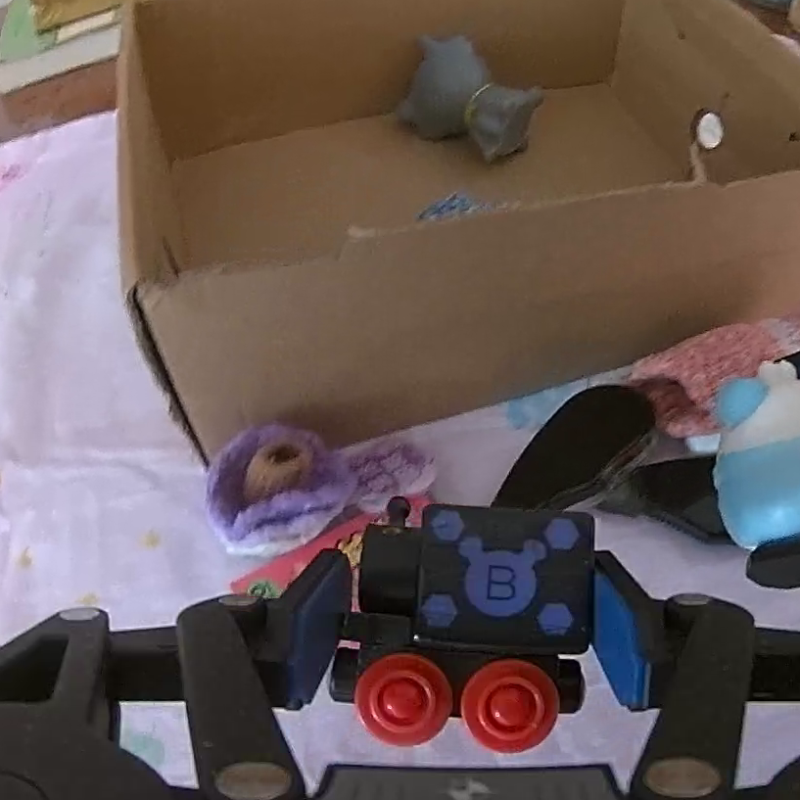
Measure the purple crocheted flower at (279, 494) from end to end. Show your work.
True size ≈ 4.0 cm
Opposite edges: (241, 433), (308, 540)
Size in the image = √((308 - 241)² + (540 - 433)²) = 126 px
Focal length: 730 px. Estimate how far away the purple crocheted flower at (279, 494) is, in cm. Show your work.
Distance from the camera = focal length · true size / size in the image = 730 · 4.0 / 126 = 23.2 cm
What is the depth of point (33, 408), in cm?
27.4
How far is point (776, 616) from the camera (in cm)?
24.5
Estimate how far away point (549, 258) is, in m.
0.222
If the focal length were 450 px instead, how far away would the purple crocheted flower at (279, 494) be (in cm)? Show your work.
Distance from the camera = focal length · true size / size in the image = 450 · 4.0 / 126 = 14.3 cm
